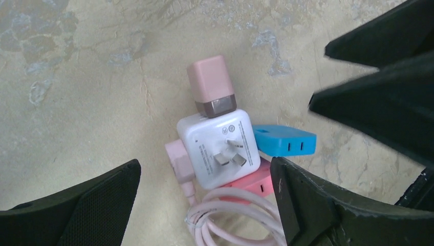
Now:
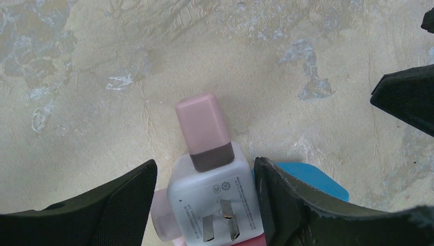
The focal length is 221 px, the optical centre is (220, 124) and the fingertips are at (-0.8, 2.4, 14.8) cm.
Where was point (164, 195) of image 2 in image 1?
[179, 141]
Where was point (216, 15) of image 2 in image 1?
[202, 8]
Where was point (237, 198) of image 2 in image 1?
[240, 139]
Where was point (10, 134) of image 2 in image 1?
[4, 106]
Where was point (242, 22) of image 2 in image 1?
[222, 14]
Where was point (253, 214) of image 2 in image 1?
[251, 152]
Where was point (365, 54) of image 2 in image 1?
[311, 43]
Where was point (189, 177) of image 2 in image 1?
[201, 122]
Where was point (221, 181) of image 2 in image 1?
[228, 124]
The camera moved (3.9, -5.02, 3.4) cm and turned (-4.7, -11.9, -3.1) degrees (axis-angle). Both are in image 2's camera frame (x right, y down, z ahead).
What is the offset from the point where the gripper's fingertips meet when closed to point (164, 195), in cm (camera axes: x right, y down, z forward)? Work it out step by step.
In image 1: (179, 141)
Lens distortion: small
With the camera's turn undone = (179, 141) rotated by (4.7, 11.9, 3.1) degrees = (225, 122)
Shift in y = 122 - 195 = -73 px
Pixels from centre = 122 - 124 = -2 px
Depth = (focal length · move down - pixels from centre · move ahead) / shift = (221 · (-5.02) - (-2) · 3.4) / (-73) = (-1109.42 - (-6.8)) / (-73) = -1102.62 / (-73) = 15.1 cm
Right of the camera = (x - centre x) · depth / focal length = (164 - 220) · 15.1 / 221 = -3.8 cm
Down from the camera = (y - centre y) · depth / focal length = (195 - 124) · 15.1 / 221 = 4.9 cm
Offset = (right, down, depth) - fingertips = (-3.8, 4.9, 15.1) - (-0.8, 2.4, 14.8) = (-3.0, 2.5, 0.3) cm
If I closed now, would that point be between the fingertips? no
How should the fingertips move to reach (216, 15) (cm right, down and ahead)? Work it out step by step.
In image 1: (202, 8)
Lens distortion: small
With the camera's turn undone = (202, 8) rotated by (4.7, 11.9, 3.1) degrees = (256, -17)
Shift in x = 256 - 216 = 40 px
Pixels from centre = 256 - 220 = 36 px
Depth = (focal length · move right - pixels from centre · move ahead) / shift = (221 · 3.9 - 36 · 3.4) / 40 = (861.9 - 122.4) / 40 = 739.5 / 40 = 18.5 cm
Right of the camera = (x - centre x) · depth / focal length = (216 - 220) · 18.5 / 221 = -0.3 cm
Down from the camera = (y - centre y) · depth / focal length = (15 - 124) · 18.5 / 221 = -9.1 cm
Offset = (right, down, depth) - fingertips = (-0.3, -9.1, 18.5) - (-0.8, 2.4, 14.8) = (0.5, -11.5, 3.7) cm
If I closed now, would that point be between the fingertips? no
